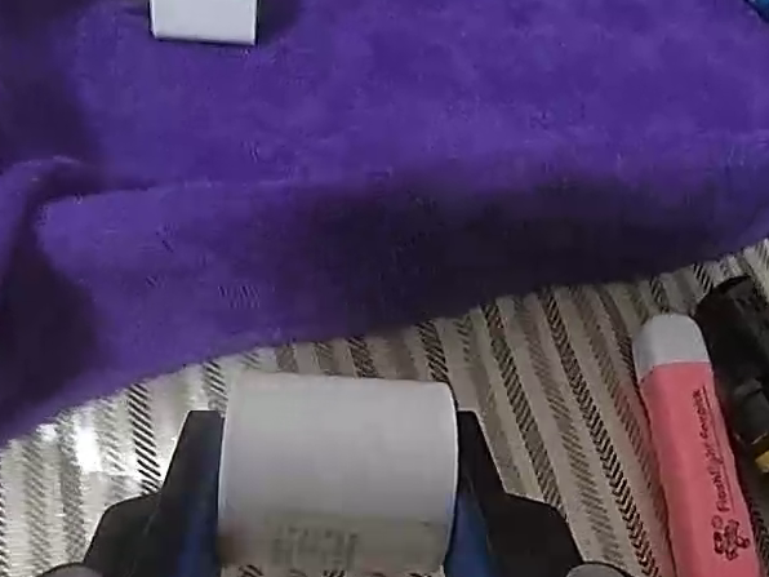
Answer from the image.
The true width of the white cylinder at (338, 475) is 3.0 cm.
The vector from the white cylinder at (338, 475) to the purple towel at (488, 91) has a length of 14.2 cm.
